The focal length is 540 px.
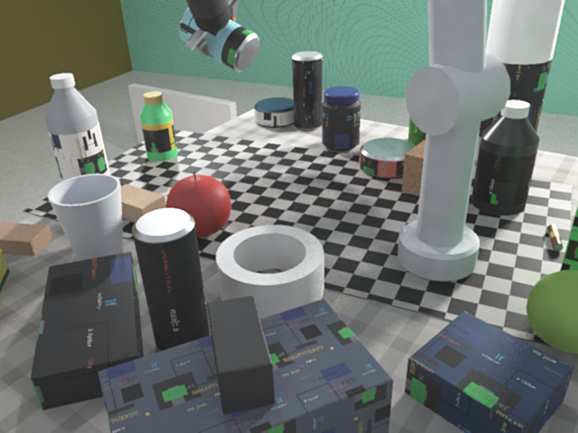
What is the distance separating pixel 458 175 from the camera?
0.538 metres

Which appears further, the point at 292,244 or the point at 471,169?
the point at 292,244

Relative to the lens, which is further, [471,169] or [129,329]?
[471,169]

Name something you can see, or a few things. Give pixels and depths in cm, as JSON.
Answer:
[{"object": "jar", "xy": [340, 118], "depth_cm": 86.7}, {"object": "box", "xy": [487, 379], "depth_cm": 41.5}, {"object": "can", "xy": [384, 157], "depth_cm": 78.8}]

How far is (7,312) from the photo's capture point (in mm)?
560

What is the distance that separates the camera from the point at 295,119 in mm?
991

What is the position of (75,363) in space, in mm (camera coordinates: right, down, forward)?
(-179, 123, 440)

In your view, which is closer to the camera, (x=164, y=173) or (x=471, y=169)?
(x=471, y=169)

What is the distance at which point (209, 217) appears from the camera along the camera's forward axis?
0.640m

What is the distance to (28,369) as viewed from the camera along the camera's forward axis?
48.8 centimetres

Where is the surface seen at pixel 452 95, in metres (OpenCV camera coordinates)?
(0.144, -0.107, 0.482)

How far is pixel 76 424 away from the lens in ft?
1.422

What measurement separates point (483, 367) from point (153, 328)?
283 mm

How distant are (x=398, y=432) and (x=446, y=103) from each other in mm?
285

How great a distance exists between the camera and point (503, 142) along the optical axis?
0.660 meters

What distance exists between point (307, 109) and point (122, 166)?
0.341 metres

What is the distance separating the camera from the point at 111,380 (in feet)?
1.090

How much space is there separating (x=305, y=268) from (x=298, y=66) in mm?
510
